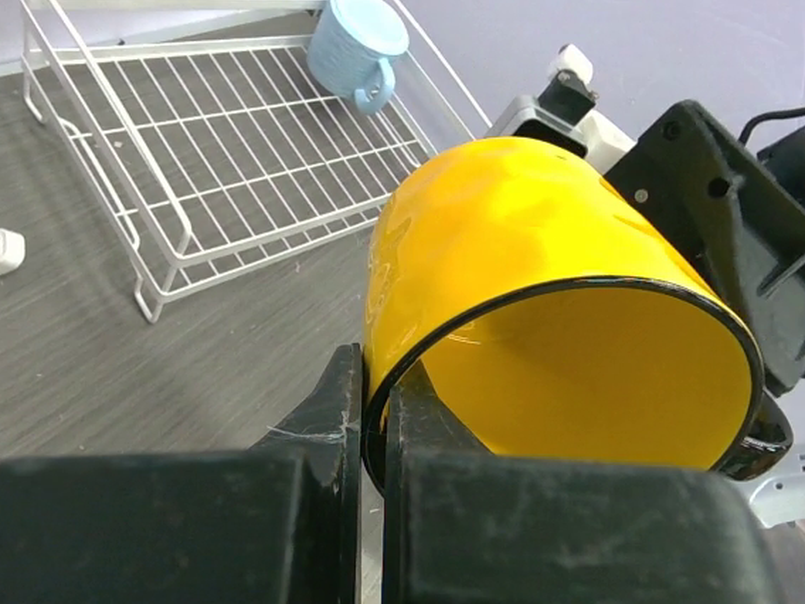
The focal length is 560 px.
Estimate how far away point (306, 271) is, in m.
0.574
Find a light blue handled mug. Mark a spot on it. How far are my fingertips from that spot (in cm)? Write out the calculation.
Where the fingertips would meet: at (373, 360), depth ≈ 14.9 cm
Light blue handled mug: at (360, 36), depth ≈ 60.8 cm
Forward = object depth - fingertip depth = 60.8 - 14.9 = 45.9 cm
Right of the fingertips ≈ -2.1 cm
Down from the fingertips ≈ -30.5 cm
Distance = √(forward² + right² + down²) = √(45.9² + (-2.1)² + (-30.5)²) = 55.1 cm
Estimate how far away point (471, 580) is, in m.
0.031
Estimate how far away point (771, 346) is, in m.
0.170
